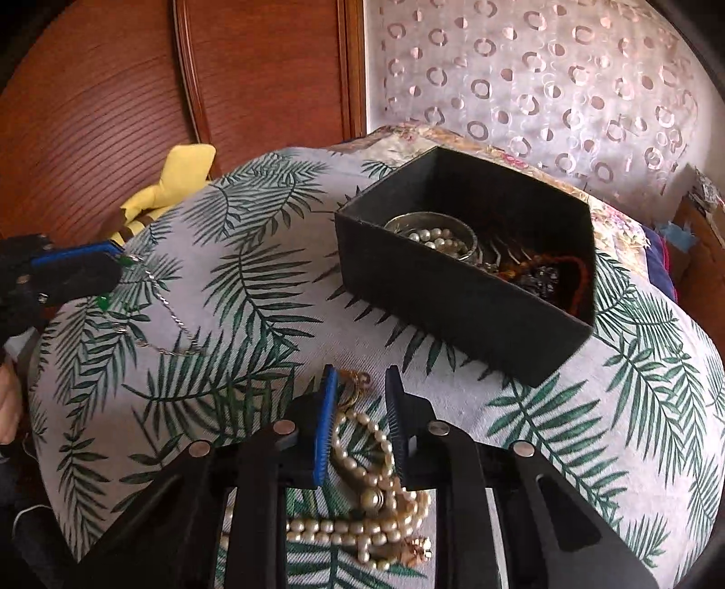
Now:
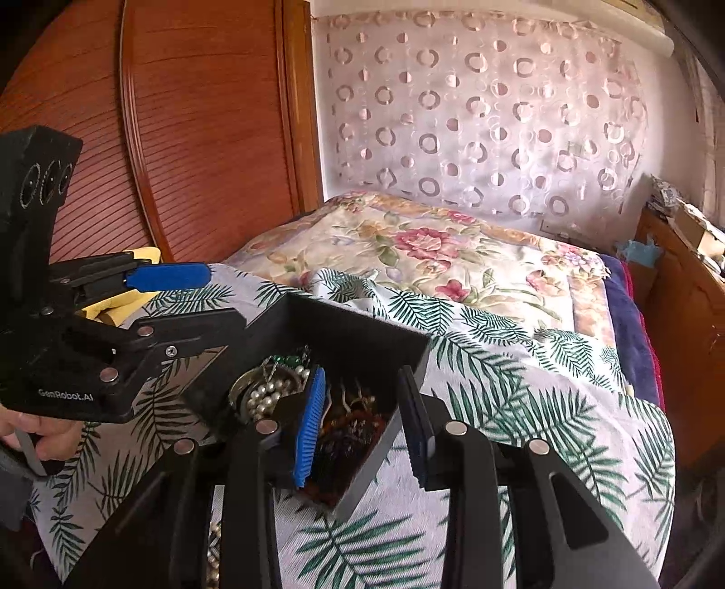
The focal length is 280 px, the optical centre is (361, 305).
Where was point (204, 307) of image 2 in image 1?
[297, 177]
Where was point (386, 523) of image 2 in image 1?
[569, 388]
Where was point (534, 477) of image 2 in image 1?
on the gripper
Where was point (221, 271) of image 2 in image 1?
[309, 152]
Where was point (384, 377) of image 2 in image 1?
[539, 241]
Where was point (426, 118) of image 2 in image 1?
[480, 65]
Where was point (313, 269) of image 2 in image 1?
hidden
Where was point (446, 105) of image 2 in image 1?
[502, 55]
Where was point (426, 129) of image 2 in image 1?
[480, 75]
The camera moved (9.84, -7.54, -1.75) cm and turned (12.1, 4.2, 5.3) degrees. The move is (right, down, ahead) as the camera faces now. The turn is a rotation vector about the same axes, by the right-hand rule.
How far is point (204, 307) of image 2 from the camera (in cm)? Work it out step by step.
Same point in image 1: (297, 177)
Lens distortion: too large to triangulate
Depth ≈ 31.8 cm
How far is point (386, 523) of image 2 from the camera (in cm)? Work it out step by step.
Same point in image 1: (569, 388)
Lens distortion: too large to triangulate
Depth ≈ 13.6 cm
